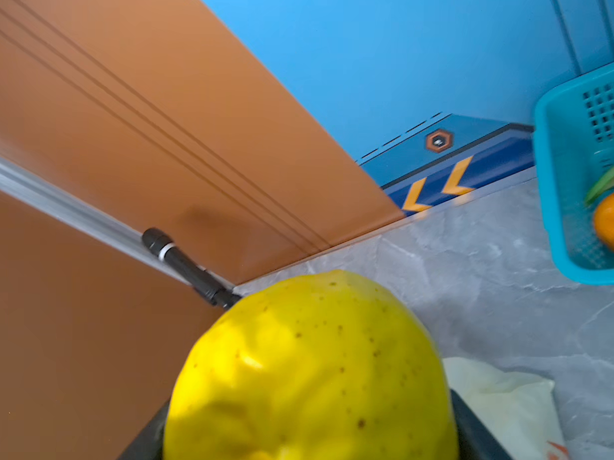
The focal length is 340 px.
From the lens, the yellow fruit at (310, 392) is about 6cm away.
As the crow flies, the yellow fruit at (310, 392) to pixel (272, 244) is 78cm.
Out of pixel (587, 114) and pixel (192, 239), the one further from the camera is pixel (192, 239).
